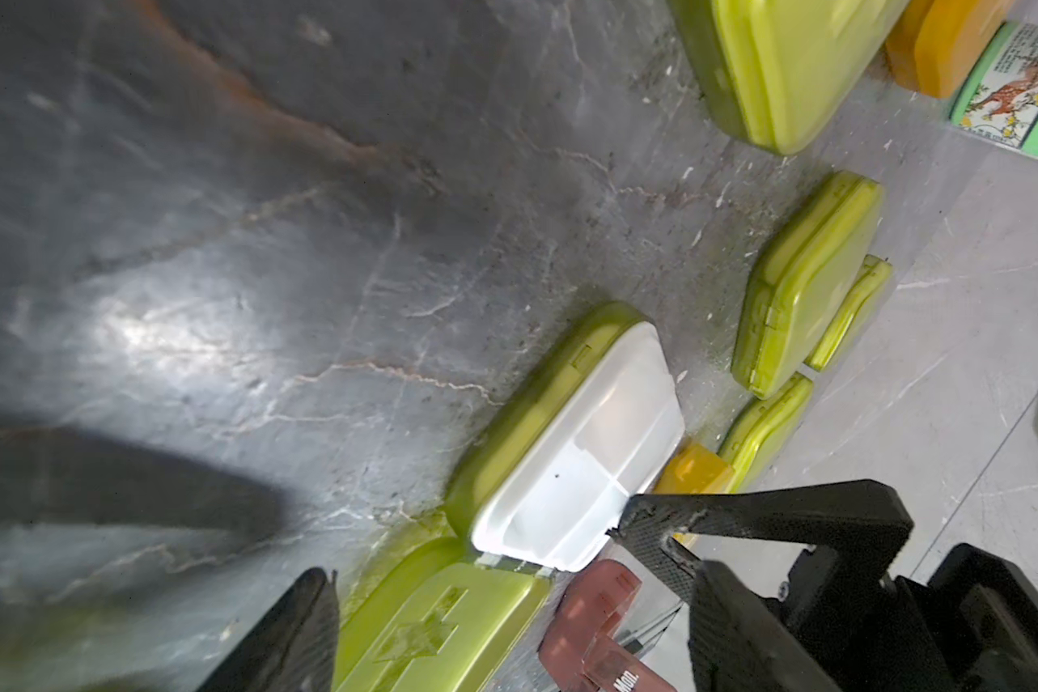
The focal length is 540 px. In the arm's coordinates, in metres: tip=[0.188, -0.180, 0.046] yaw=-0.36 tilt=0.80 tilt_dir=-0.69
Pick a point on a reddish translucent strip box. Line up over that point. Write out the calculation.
Reddish translucent strip box: pixel (612, 672)
Going straight down, the gripper lands at: (402, 475)
Gap right in the picture ≈ 0.064 m
Gap up in the picture ≈ -0.184 m
Picture right, in the arm's axes = (cos(yaw), sin(yaw)) = (cos(-0.36), sin(-0.36)) = (0.936, -0.352)
Picture up, in the arm's axes = (-sin(yaw), cos(yaw)) = (0.352, 0.936)
Move = gap right * picture right + gap up * picture up = 0.064 * (0.936, -0.352) + (-0.184) * (0.352, 0.936) = (-0.005, -0.195) m
Target = tip + move = (0.188, -0.180) + (-0.005, -0.195) = (0.183, -0.375) m
Length of the move = sqrt((-0.005)^2 + (-0.195)^2) = 0.195 m
Lined up before the move (within 0.02 m)? 0.195 >= 0.02, so no
